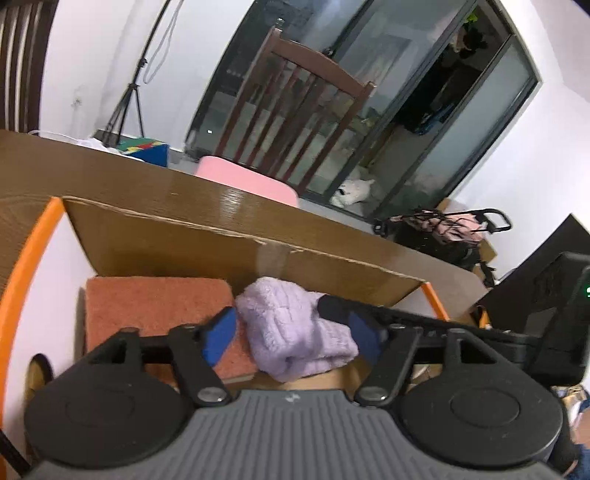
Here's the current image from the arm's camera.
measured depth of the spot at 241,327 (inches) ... 7
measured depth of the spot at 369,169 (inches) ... 93
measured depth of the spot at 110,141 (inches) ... 45
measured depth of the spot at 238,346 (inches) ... 6
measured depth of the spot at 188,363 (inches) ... 3
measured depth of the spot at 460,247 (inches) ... 66
